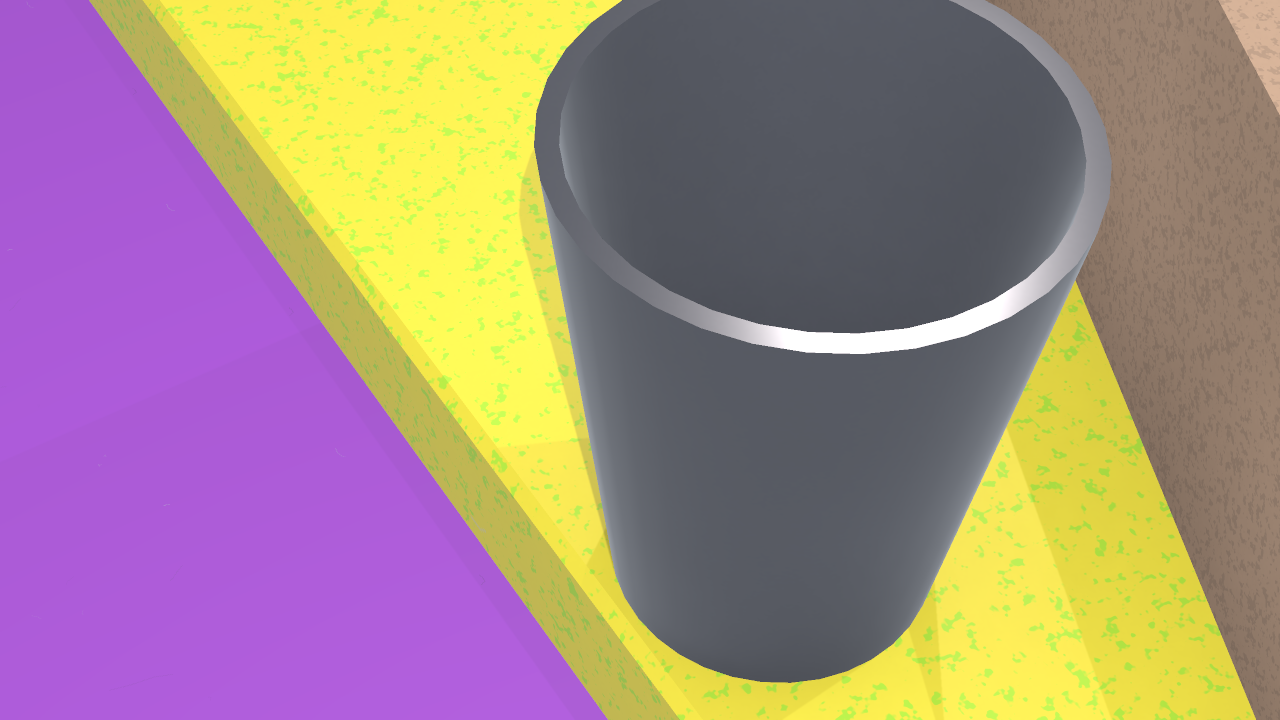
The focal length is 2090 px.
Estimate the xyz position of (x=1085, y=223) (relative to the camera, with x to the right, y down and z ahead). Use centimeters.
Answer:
(5.1, -1.6, 24.1)

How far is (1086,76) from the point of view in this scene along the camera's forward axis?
334 mm

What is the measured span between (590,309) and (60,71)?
112.0 cm

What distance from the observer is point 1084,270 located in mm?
345

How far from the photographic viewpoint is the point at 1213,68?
285 mm

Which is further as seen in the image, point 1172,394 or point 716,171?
point 1172,394

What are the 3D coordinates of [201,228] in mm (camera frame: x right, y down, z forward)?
(-254, -76, 1209)

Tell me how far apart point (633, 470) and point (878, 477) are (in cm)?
3.3

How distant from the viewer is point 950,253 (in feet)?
0.942

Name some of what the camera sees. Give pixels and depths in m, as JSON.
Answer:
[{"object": "cup", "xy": [806, 224], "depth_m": 0.298}]

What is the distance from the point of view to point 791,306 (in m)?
0.308

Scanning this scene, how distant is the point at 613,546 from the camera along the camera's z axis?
0.976 feet

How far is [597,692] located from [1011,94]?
11.6cm

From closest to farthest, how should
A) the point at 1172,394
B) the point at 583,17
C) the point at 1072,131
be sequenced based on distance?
the point at 1072,131 < the point at 1172,394 < the point at 583,17

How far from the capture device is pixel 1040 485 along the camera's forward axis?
321 millimetres

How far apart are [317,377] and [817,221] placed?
0.865 metres

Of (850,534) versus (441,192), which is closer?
(850,534)

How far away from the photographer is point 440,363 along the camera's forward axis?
334mm
